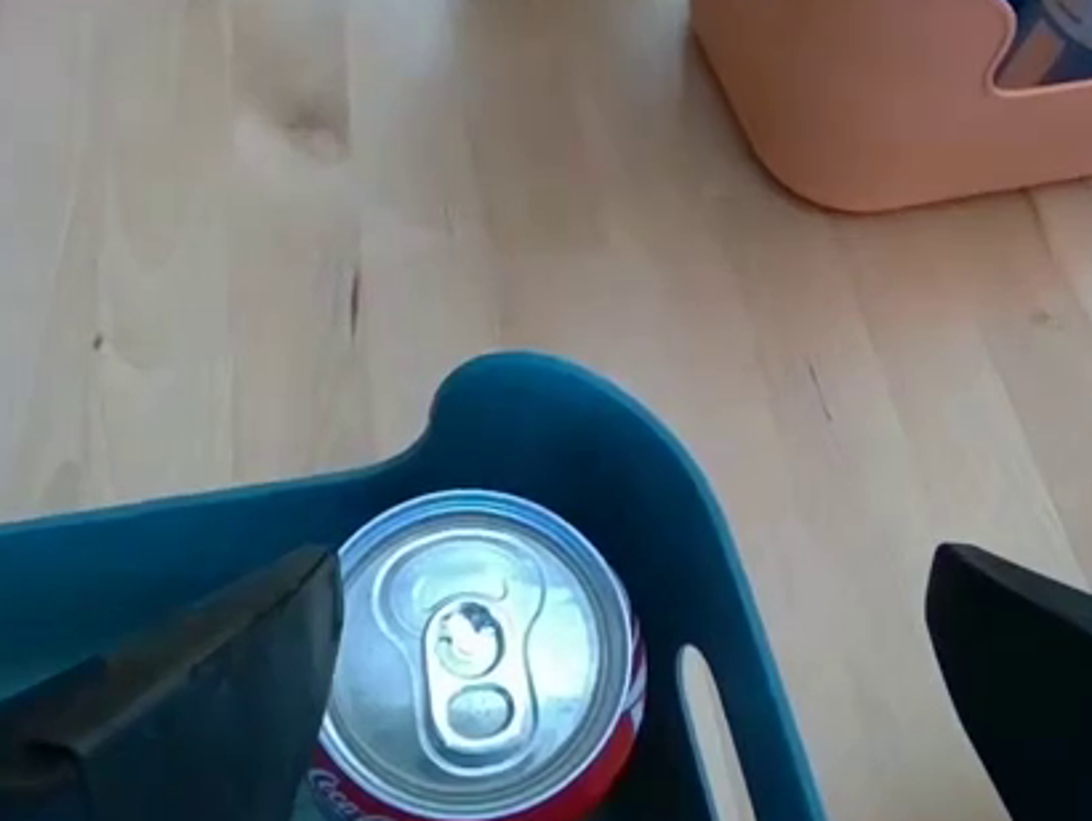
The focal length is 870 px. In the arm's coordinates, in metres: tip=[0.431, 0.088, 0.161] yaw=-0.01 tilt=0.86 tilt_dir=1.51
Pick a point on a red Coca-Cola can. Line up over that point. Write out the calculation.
Red Coca-Cola can: pixel (480, 670)
Spot straight below the gripper: (616, 677)
Offset right in the picture ≈ -0.023 m
Offset up in the picture ≈ 0.000 m
Picture right, in the arm's axes = (cos(yaw), sin(yaw)) = (cos(-0.01), sin(-0.01)) = (1.000, -0.010)
Picture up, in the arm's axes = (-sin(yaw), cos(yaw)) = (0.010, 1.000)
Move = offset right × picture right + offset up × picture up = -0.023 × (1.000, -0.010) + 0.000 × (0.010, 1.000) = (-0.023, 0.000) m
Target = tip + move = (0.431, 0.088) + (-0.023, 0.000) = (0.408, 0.088) m
Distance to move = √((-0.023)² + 0.000²) = 0.023 m
Lined up before moving (within 0.02 m)? 0.023 ≥ 0.02, so no
